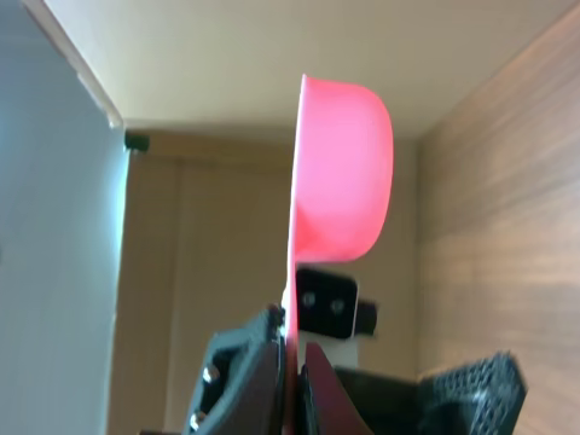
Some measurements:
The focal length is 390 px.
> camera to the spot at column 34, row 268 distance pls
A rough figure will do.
86 in
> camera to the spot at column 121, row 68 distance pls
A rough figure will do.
29 in
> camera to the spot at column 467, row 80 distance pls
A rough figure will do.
29 in
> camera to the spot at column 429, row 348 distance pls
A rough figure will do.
35 in
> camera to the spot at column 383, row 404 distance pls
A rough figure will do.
8 in
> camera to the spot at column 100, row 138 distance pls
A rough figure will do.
89 in
